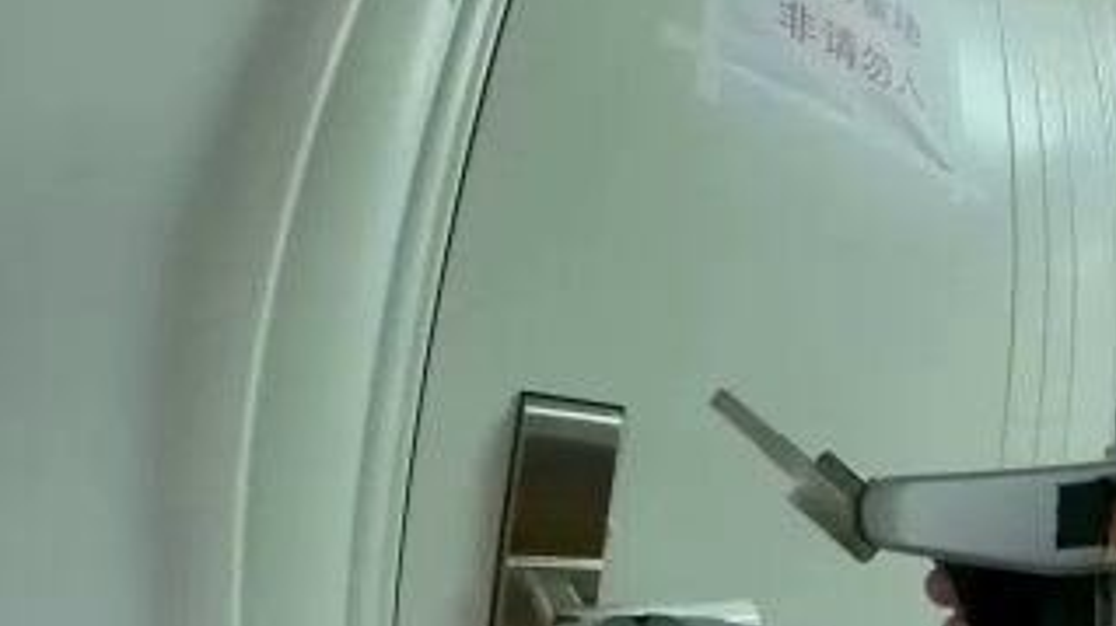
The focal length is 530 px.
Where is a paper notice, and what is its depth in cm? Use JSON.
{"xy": [830, 36], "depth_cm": 42.8}
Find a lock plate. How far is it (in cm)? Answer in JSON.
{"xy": [561, 512], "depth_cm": 33.7}
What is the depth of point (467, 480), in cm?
32.1
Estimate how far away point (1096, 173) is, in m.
0.628
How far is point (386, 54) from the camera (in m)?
0.281
